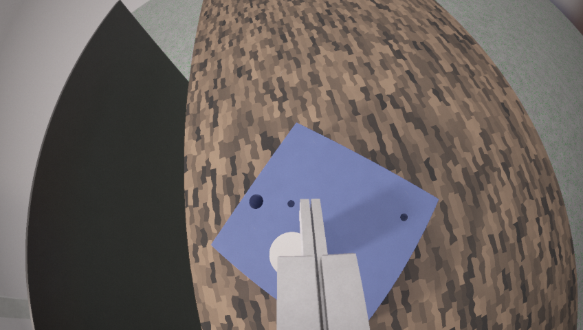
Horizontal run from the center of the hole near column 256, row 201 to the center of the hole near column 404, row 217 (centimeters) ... 14.9
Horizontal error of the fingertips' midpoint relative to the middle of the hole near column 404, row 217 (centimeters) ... 7.8
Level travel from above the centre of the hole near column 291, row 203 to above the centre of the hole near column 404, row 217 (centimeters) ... 11.2
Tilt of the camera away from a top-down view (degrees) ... 24
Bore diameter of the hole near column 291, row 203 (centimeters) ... 0.7
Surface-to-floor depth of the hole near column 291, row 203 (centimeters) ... 0.7
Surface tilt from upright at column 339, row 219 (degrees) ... 90
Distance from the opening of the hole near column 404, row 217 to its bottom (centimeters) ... 1.1
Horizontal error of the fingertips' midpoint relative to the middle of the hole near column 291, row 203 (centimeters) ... 3.8
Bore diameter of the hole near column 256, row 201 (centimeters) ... 1.6
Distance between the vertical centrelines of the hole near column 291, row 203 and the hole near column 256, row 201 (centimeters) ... 3.7
